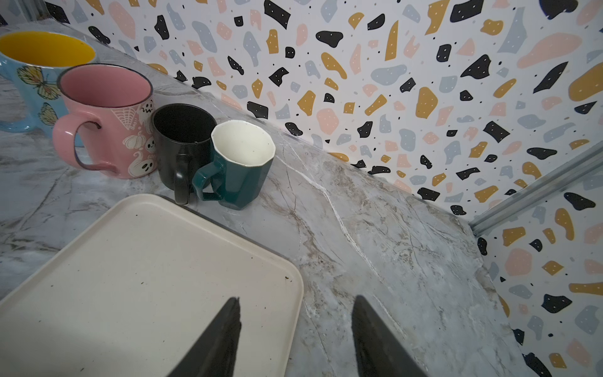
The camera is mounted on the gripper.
(1) State whether the fingertips appear to the right or left of the blue butterfly mug at (57, 49) in the image.
Options: right | left
Solution: right
(2) Keeping the camera still, which direction would the pink mug at (107, 93) have to move to be centred left-to-right in the image? Answer left or right.
Options: right | left
Solution: right
(3) Would a 130 mm forward shift leave the gripper's fingertips short of the blue butterfly mug at (57, 49)?
Options: No | Yes
Solution: Yes
